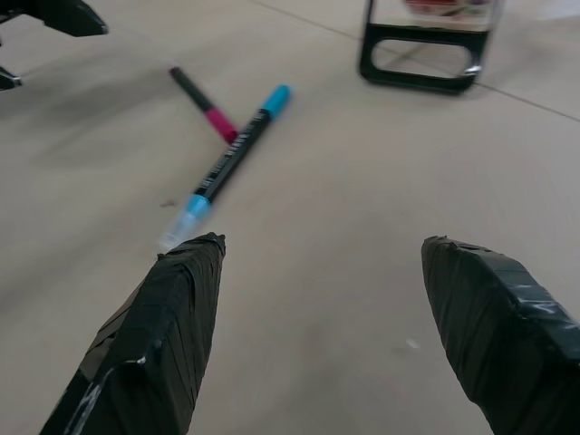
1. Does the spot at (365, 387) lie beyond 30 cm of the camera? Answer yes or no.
no
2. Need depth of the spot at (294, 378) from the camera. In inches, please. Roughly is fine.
approximately 5 in
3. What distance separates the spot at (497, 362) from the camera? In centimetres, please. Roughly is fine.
approximately 6 cm
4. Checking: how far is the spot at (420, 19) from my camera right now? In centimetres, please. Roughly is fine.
approximately 24 cm
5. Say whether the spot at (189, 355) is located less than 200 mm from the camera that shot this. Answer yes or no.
yes
